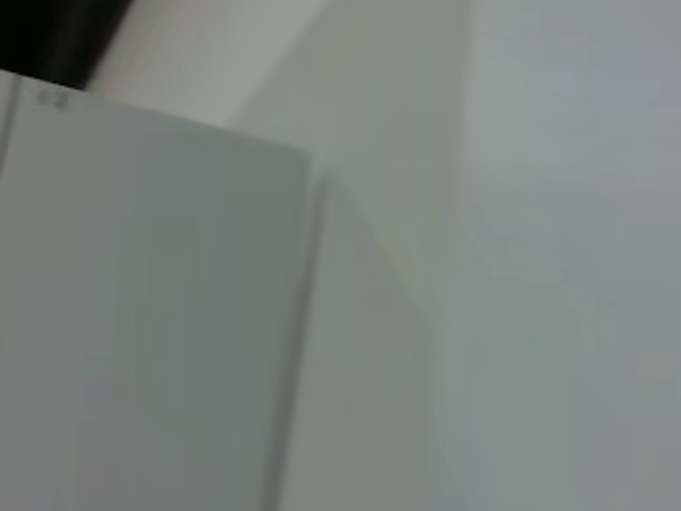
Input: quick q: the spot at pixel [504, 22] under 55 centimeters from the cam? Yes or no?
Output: No.
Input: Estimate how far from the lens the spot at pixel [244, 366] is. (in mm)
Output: Approximately 1457 millimeters.
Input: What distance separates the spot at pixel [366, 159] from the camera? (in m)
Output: Approximately 1.411 meters.
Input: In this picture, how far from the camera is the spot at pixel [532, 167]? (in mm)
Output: Approximately 1044 millimeters.
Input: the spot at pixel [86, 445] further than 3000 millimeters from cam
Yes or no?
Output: No.
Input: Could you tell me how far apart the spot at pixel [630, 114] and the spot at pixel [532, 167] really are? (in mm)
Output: Approximately 135 millimeters.
